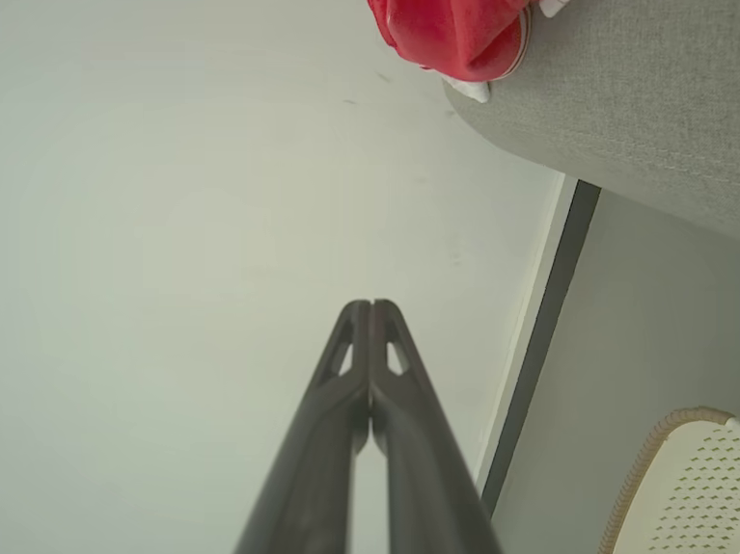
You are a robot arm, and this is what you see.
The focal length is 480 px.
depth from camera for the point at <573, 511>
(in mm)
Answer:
It's 685 millimeters away.
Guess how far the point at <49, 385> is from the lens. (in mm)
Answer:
673 millimeters from the camera.
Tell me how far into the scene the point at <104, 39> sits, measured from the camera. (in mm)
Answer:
I'd say 515 millimeters.
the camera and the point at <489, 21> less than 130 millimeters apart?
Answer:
no
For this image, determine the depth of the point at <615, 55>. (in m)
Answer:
It's about 0.197 meters away.
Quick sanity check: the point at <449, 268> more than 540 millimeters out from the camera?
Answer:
yes
